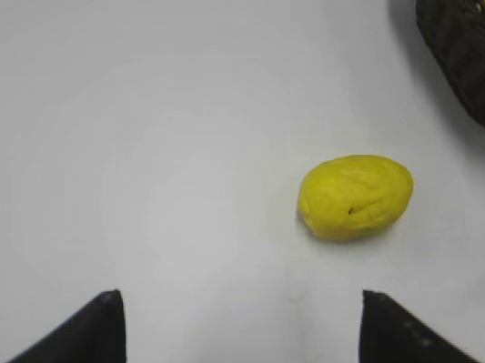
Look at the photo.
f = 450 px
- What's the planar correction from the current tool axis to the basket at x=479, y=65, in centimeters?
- right 17.2 cm; up 5.4 cm
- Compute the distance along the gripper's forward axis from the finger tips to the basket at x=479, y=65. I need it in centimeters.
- 23.9 cm
